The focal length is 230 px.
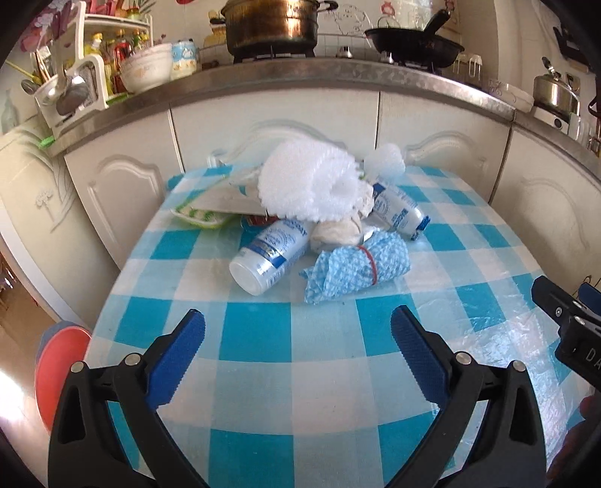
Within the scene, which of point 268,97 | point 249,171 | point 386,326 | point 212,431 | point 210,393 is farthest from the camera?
point 268,97

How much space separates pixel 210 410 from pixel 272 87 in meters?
0.46

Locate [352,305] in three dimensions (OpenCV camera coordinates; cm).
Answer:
(4.9, 5.2, 19.2)

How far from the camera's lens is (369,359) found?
15.4cm

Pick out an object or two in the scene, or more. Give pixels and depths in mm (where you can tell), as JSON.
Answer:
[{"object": "checked worktop", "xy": [259, 334], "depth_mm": 172}, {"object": "thin plastic sheet", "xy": [500, 338]}]

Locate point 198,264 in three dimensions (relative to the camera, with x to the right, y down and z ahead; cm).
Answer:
(-10.6, 2.1, 23.0)

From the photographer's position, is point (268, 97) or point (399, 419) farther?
point (268, 97)

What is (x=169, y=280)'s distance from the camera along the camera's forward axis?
0.699ft

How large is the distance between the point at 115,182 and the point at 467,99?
0.84 metres

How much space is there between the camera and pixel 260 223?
24.6 centimetres

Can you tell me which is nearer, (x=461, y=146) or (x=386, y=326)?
(x=386, y=326)

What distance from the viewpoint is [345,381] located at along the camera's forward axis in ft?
0.46

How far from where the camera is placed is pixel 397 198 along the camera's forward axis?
0.798ft

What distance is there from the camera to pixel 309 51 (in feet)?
1.54

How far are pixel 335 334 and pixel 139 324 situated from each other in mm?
178

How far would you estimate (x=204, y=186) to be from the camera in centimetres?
36.9

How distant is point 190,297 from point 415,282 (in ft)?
0.72

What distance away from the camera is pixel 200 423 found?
0.11 m
